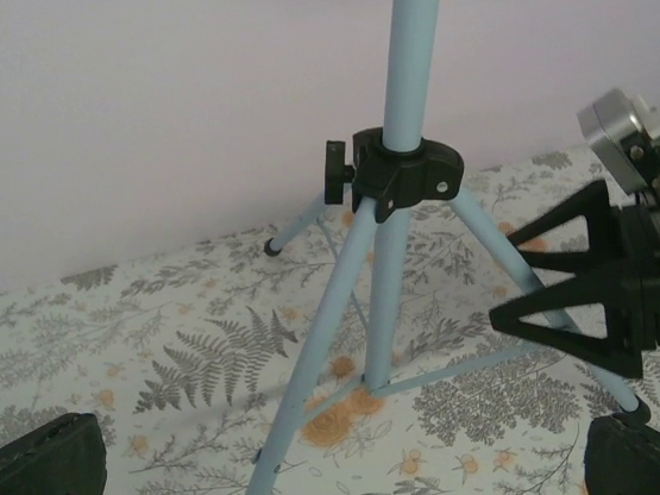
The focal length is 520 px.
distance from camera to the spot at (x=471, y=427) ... 16.7 inches
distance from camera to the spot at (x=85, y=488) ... 3.5 inches
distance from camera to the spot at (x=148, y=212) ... 21.5 inches
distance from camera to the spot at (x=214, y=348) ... 19.2 inches
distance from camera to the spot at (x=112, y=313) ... 20.5 inches
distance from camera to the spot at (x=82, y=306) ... 20.7 inches
